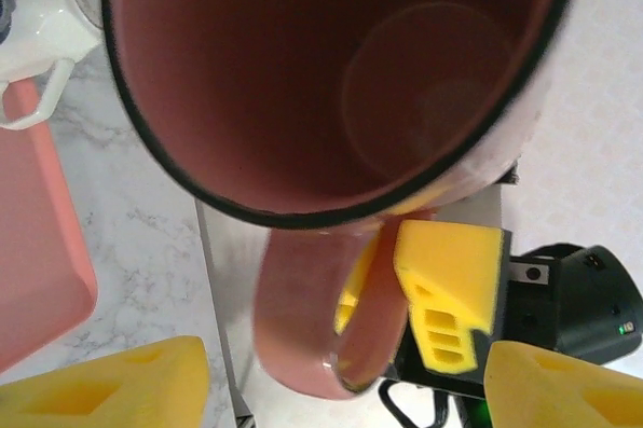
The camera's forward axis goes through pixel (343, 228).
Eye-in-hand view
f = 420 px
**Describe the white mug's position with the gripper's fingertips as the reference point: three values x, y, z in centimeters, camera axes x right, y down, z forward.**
(-19.9, -17.2, 19.0)

